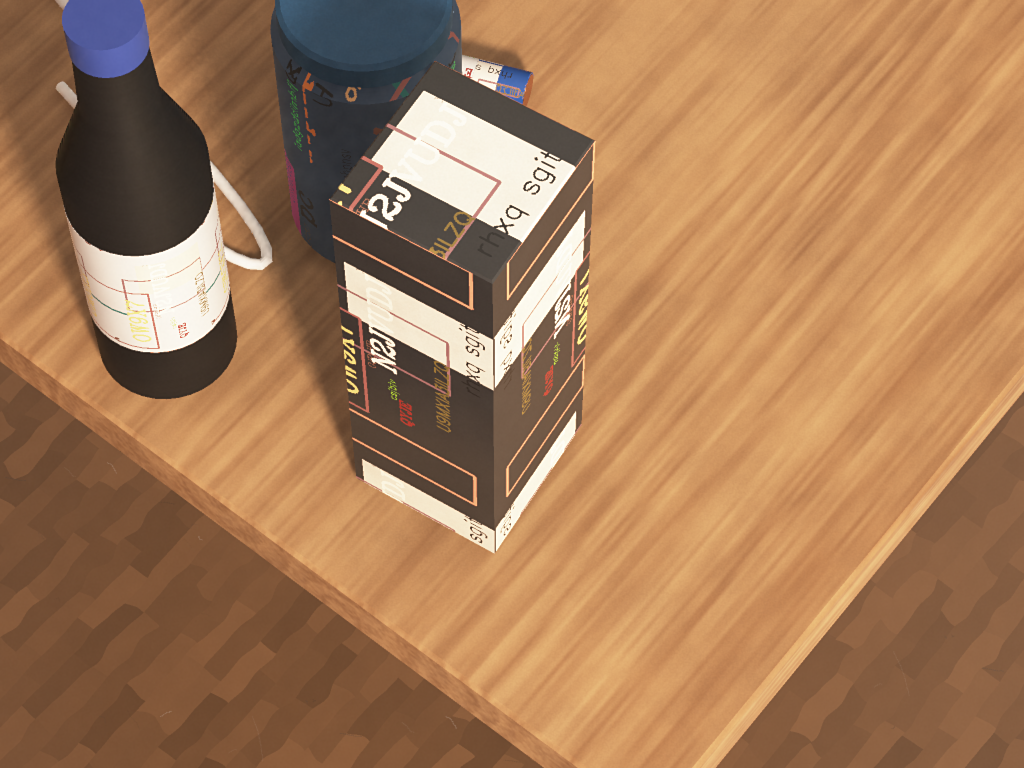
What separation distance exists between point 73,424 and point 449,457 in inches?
42.73

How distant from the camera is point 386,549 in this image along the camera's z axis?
119.2 centimetres

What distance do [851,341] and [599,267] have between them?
0.115m

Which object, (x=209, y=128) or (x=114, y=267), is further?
(x=209, y=128)

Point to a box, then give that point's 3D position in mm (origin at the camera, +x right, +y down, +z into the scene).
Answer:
(464,301), at (-17, -30, 1026)

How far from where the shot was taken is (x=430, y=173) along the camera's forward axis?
3.365ft

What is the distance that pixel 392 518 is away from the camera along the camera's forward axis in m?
1.199

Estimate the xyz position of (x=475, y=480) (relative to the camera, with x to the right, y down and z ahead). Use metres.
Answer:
(-0.015, 0.039, 1.143)

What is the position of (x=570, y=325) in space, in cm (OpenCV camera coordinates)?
(2.3, -2.3, 112.5)

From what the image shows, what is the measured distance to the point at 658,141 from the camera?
4.243ft

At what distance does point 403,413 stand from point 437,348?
0.225ft

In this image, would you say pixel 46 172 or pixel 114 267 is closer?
pixel 114 267

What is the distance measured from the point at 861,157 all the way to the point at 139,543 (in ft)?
3.188

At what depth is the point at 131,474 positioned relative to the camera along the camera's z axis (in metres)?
2.158

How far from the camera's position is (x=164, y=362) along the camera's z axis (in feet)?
3.937

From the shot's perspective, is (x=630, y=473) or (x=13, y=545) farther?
(x=13, y=545)

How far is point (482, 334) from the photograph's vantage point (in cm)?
103.9

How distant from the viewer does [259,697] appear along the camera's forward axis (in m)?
2.069
